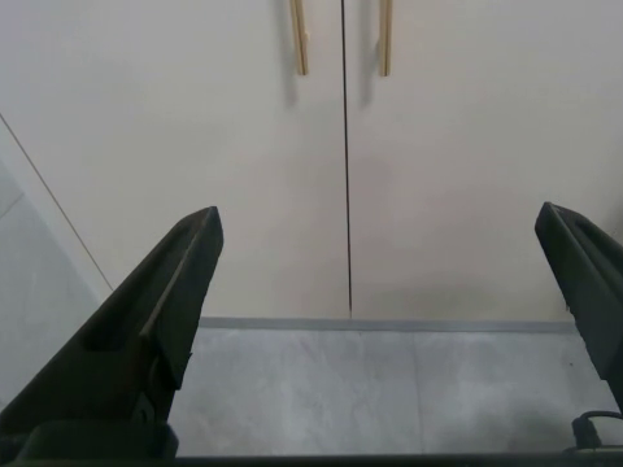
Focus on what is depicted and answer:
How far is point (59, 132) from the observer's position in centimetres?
53.2

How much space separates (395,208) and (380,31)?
0.775ft

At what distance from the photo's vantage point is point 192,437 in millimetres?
723

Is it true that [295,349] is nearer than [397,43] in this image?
No

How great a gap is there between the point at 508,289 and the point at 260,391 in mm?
467

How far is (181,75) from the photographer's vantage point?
466 mm

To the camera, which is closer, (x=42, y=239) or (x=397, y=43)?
(x=397, y=43)

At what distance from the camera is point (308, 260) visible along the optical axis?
645 mm

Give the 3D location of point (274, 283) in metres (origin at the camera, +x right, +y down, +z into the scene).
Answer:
(-0.056, 0.080, 0.688)

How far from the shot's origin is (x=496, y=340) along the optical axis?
0.79 m

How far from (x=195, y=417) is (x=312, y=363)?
221 millimetres

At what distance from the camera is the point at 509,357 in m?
0.77

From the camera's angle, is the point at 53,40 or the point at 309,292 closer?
the point at 53,40

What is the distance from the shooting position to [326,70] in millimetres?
444

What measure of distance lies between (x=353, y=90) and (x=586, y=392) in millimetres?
684

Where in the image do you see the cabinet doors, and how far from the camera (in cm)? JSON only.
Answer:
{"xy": [457, 155], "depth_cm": 49.6}

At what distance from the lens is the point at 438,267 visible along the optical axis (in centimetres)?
63.4

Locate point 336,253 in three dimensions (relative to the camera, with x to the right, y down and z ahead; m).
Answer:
(0.040, 0.030, 0.629)
